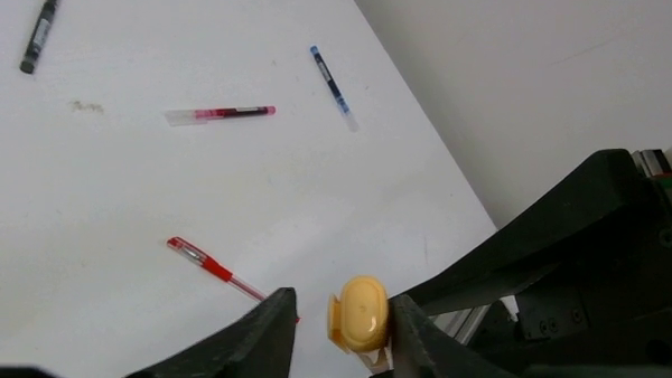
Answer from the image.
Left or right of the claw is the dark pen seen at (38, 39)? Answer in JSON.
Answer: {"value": "left"}
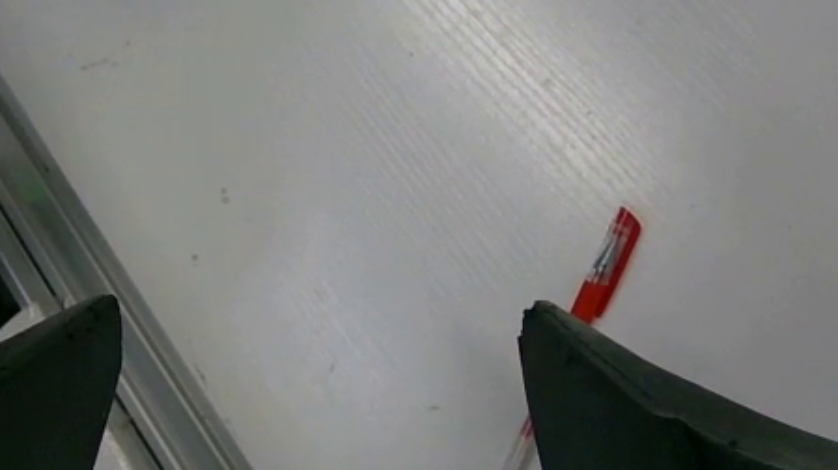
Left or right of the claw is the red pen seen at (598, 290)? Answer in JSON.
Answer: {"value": "right"}
